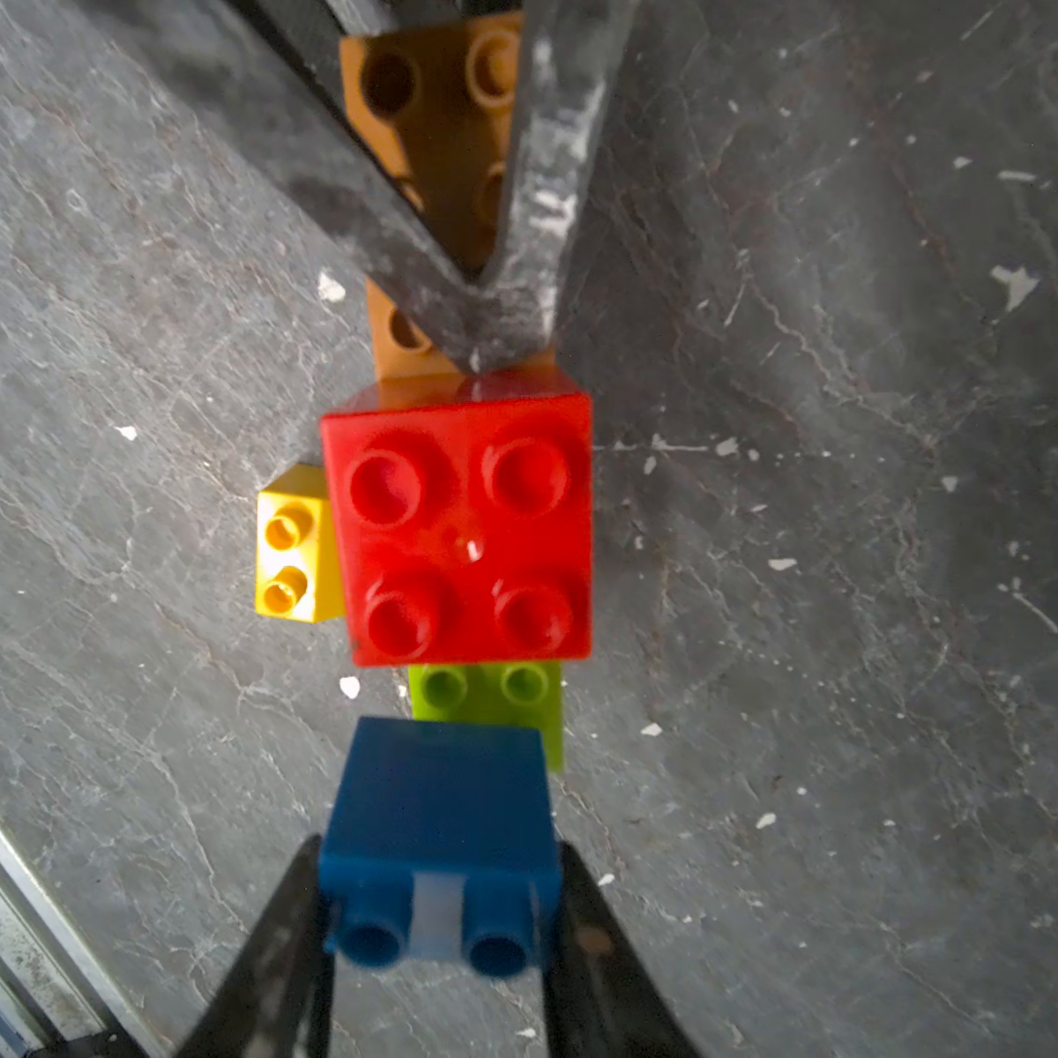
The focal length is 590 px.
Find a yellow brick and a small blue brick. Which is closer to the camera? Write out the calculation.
Yellow brick: pixel (299, 589), depth ≈ 15.3 cm
Small blue brick: pixel (440, 857), depth ≈ 8.0 cm
Depths: 8.0 < 15.3
Answer: small blue brick
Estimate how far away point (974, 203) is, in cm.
14.0
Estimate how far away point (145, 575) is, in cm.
18.9
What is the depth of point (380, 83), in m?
0.094
